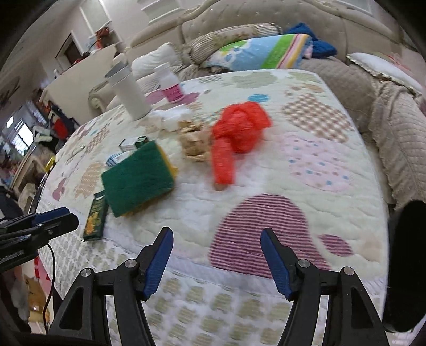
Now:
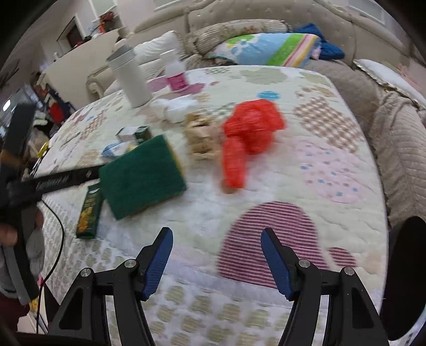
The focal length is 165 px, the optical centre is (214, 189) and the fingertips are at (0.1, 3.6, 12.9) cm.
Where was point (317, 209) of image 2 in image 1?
[306, 198]
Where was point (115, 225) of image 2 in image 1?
[119, 227]
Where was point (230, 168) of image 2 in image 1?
[219, 166]
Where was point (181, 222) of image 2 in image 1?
[176, 219]
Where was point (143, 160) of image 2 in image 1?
[137, 162]
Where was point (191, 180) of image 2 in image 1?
[185, 181]
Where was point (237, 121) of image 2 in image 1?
[224, 124]
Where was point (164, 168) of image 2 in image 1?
[156, 168]
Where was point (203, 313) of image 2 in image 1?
[197, 304]
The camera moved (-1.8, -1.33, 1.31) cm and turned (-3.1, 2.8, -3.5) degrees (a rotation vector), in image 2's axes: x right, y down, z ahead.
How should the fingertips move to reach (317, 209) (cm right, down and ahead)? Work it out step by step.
Match in image 1: (306, 198)
Lens distortion: too large to triangulate
Estimated depth ≈ 14.3 cm
Right of the camera ≈ 10.5 cm
Down from the camera ≈ 2.0 cm
From the fingertips = (right, down, depth) - fingertips = (10.5, 2.0, 14.3) - (0.1, 3.6, 12.9) = (10.4, -1.6, 1.4) cm
Between the fingers? no
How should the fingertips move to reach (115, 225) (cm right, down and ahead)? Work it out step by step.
Match in image 1: (119, 227)
Lens distortion: too large to triangulate
Estimated depth ≈ 18.0 cm
Right of the camera ≈ -12.7 cm
Down from the camera ≈ 4.7 cm
From the fingertips = (right, down, depth) - fingertips = (-12.7, 4.7, 18.0) - (0.1, 3.6, 12.9) = (-12.8, 1.1, 5.1) cm
Between the fingers? no
